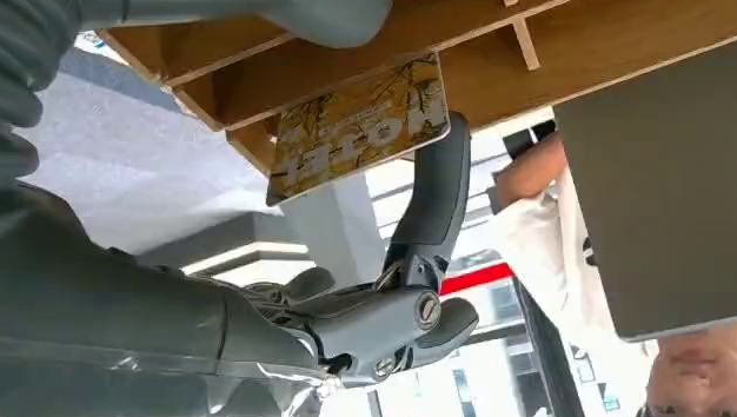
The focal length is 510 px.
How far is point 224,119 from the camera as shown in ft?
0.553

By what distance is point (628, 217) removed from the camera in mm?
248

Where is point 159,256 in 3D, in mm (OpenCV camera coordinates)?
(-1282, 290, 3188)

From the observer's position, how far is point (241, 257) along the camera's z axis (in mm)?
3100

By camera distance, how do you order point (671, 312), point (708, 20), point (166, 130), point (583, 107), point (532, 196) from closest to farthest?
point (708, 20) → point (671, 312) → point (583, 107) → point (532, 196) → point (166, 130)

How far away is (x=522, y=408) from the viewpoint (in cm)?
355.8

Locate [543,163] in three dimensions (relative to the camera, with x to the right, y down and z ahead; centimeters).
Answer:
(30.2, -7.9, 86.7)

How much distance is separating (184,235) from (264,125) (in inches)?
127.28

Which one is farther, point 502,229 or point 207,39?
point 502,229

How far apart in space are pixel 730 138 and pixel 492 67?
0.154 meters

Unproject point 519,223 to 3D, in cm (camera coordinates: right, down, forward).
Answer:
(27.0, 2.6, 90.0)

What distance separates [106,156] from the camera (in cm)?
207.2

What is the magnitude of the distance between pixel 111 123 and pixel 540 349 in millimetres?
2654

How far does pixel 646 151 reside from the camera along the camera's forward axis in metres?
0.259

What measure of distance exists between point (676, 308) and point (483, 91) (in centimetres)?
13.7

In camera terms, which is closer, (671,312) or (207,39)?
(207,39)

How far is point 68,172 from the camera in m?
2.141

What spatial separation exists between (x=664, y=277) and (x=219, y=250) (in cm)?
308.1

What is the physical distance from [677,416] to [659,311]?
1.959 feet

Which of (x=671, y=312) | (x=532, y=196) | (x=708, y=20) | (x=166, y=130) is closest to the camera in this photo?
(x=708, y=20)

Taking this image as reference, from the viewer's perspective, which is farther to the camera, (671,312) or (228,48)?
(671,312)

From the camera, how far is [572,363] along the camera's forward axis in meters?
3.129

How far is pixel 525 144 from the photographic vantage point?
93.2 centimetres
